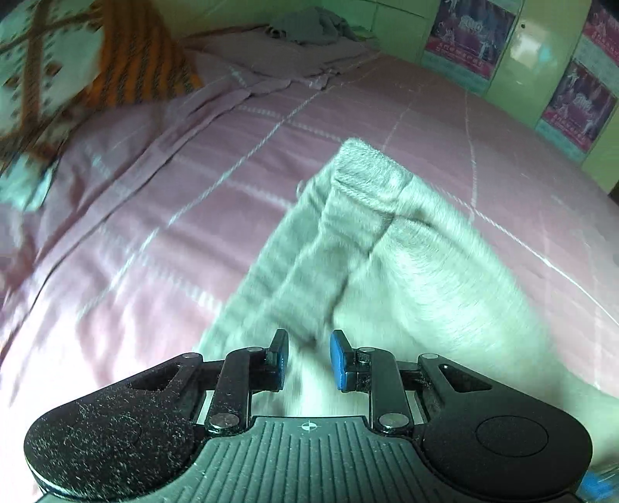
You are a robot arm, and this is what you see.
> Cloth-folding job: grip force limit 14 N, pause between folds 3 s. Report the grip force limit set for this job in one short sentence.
The grip force limit is 14 N.
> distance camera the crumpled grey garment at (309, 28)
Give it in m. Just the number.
0.722
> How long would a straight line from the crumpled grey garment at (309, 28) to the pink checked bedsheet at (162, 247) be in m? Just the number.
0.910
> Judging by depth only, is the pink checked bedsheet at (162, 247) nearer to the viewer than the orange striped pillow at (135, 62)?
yes
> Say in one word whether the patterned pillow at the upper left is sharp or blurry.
Blurry
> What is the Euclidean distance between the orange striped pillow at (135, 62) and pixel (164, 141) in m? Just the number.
0.154
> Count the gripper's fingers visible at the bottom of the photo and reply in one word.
Two
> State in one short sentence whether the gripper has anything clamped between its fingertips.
The gripper has nothing clamped between its open fingertips.
